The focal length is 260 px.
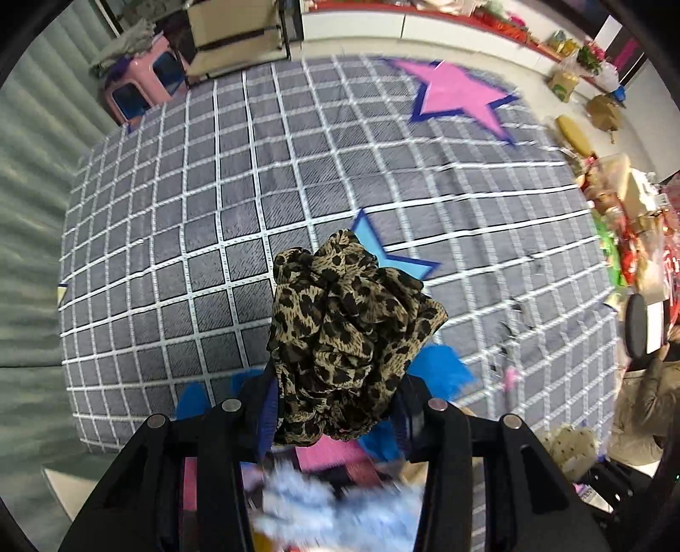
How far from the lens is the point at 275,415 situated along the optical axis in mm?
85

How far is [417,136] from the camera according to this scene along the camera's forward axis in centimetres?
24.8

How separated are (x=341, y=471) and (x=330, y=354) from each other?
15.1 cm

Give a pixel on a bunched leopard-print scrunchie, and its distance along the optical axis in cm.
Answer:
(349,336), 8.9 cm

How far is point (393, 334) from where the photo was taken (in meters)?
0.092

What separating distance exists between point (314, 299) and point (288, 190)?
0.590 ft

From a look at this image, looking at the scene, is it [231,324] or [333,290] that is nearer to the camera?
[333,290]

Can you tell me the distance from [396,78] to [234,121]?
221 millimetres

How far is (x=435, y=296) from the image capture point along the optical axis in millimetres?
223

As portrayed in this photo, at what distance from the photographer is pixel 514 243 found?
0.229 m

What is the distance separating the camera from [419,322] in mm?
97

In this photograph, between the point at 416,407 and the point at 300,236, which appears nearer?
the point at 416,407

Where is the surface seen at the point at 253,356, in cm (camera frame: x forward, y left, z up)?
(21.7, 7.0, -5.9)

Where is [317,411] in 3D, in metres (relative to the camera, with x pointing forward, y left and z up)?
(0.094, 0.006, -0.048)

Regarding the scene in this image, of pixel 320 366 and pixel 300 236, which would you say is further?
pixel 300 236

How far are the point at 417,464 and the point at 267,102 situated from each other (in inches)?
15.49

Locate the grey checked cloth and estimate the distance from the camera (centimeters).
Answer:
(179, 221), 23.7 centimeters

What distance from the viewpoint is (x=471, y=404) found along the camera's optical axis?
206 mm

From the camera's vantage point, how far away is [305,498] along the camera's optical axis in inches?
5.66
